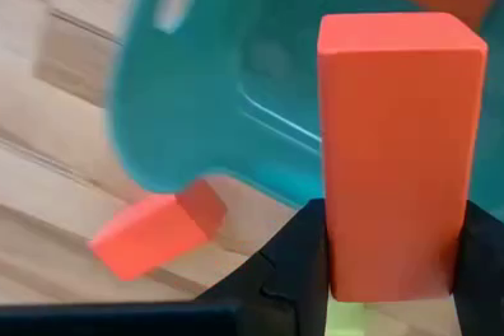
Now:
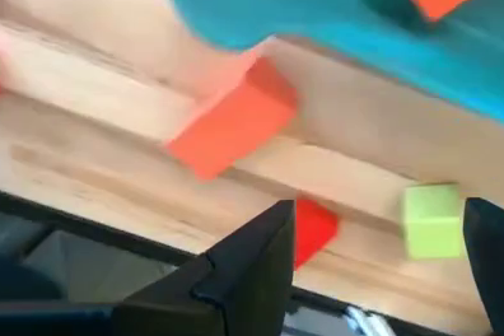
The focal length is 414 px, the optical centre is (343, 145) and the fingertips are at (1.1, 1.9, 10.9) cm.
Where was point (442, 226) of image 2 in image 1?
out of view
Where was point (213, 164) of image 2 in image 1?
[135, 265]
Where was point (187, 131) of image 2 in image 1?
[113, 235]
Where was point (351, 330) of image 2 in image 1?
out of view
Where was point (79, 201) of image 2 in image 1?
out of view
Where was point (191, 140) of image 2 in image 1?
[116, 243]
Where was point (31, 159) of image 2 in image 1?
out of view
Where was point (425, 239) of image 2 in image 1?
out of view
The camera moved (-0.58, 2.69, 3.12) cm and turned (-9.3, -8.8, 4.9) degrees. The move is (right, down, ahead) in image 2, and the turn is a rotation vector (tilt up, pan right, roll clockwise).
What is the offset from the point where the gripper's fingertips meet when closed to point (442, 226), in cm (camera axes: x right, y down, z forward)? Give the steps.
Match in image 1: out of view, so can't triangulate
Depth by eye ≈ 21.7 cm
Right of the camera = (x - centre x) * depth / focal length = (442 - 343) * 21.7 / 414 = 5.2 cm
Down from the camera = (y - centre y) * depth / focal length = (226 - 145) * 21.7 / 414 = 4.2 cm
Offset = (right, down, depth) - fingertips = (5.2, 4.2, 21.7) - (1.1, 1.9, 10.9) = (4.1, 2.3, 10.8) cm
Is that point where the fingertips would close? no
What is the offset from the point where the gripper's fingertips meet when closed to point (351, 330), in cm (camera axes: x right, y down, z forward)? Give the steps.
Match in image 1: out of view, so can't triangulate
Depth by eye ≈ 32.2 cm
Right of the camera = (x - centre x) * depth / focal length = (351 - 343) * 32.2 / 414 = 0.6 cm
Down from the camera = (y - centre y) * depth / focal length = (330 - 145) * 32.2 / 414 = 14.4 cm
Offset = (right, down, depth) - fingertips = (0.6, 14.4, 32.2) - (1.1, 1.9, 10.9) = (-0.5, 12.5, 21.3) cm
Is that point where the fingertips would close? no
